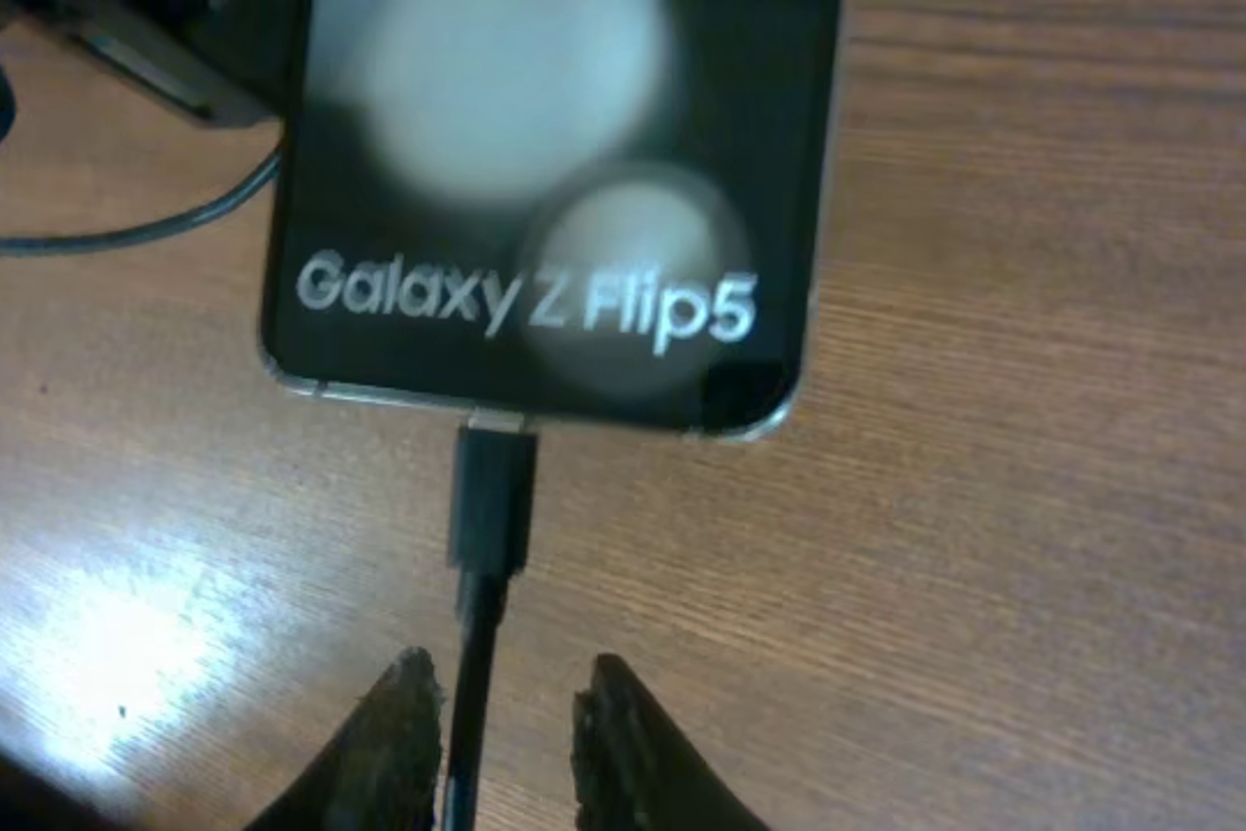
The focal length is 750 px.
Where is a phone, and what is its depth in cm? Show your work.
Position in the image: (548, 218)
Opposite edges: (285, 169), (820, 223)
Apparent span = √((820 - 285)² + (223 - 169)²) = 538 px
True span ≈ 6.9 cm
Depth = focal length · true span / apparent span = 750 · 6.9 / 538 = 9.6 cm
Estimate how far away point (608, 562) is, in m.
0.232
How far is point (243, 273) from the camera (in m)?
0.309
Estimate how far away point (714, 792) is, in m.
0.060
